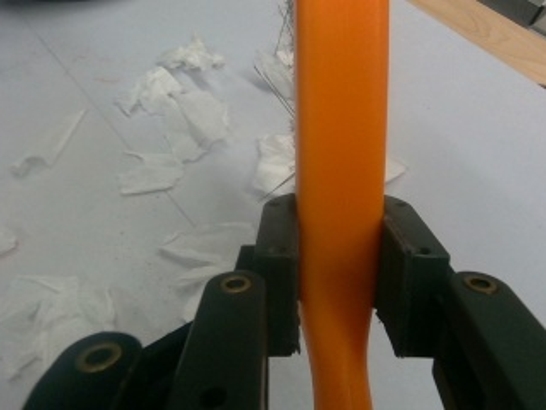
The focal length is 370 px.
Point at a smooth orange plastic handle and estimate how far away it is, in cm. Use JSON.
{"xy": [340, 52], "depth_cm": 8.3}
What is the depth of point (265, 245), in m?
0.080
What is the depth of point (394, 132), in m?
0.278
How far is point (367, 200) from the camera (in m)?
0.090
